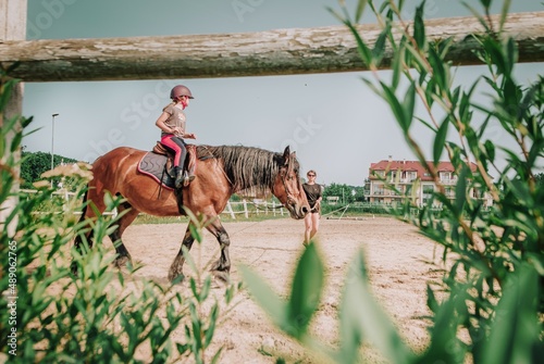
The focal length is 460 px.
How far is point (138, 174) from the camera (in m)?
4.803
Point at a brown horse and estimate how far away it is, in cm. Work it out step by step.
Pixel: (196, 196)
Edges: (85, 209), (298, 180)
Size in the image = √((298 − 85)² + (209 − 180)²) = 215 px
True size ≈ 228.0 cm
Distance from the camera = focal length × true size / size in the image = 460 × 228.0 / 215 = 487.8 cm
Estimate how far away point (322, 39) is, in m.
2.335
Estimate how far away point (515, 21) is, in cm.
219.7
